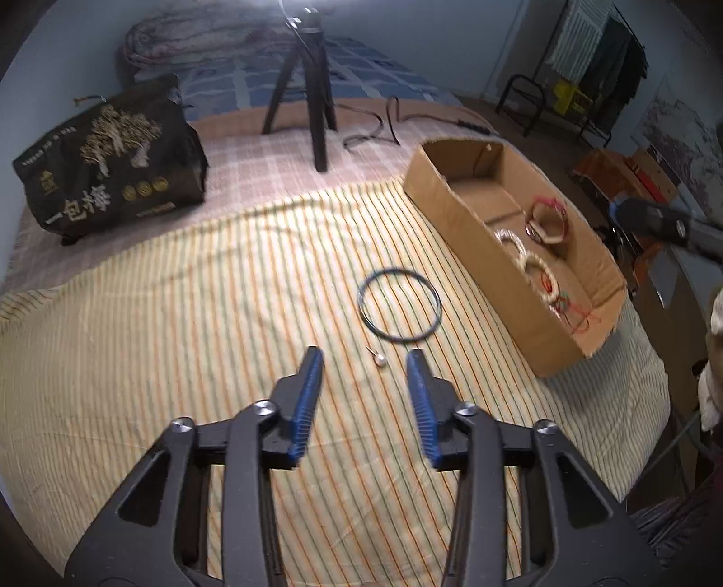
**Question:** Is pixel column 521, row 130 nearer to the camera than pixel column 449, row 426, or the other way round?
**Answer:** pixel column 449, row 426

**Question:** Has pixel column 165, row 379 got more than 340 millimetres of space between it and the camera? True or false?
**Answer:** false

**Question:** please estimate depth for pixel column 587, row 173
Use millimeters. Leave out the unit.
**Answer:** 1152

**Question:** How much distance separates the camera from pixel column 475, row 121, in millimeters? Leave out the unit.
**Answer:** 507

**Question:** Give me the depth of pixel column 471, row 79. Use millimeters. Leave out the unit.
**Answer:** 1520

**Question:** the depth at pixel column 303, row 517, in millimeters? Leave out the unit.
**Answer:** 135

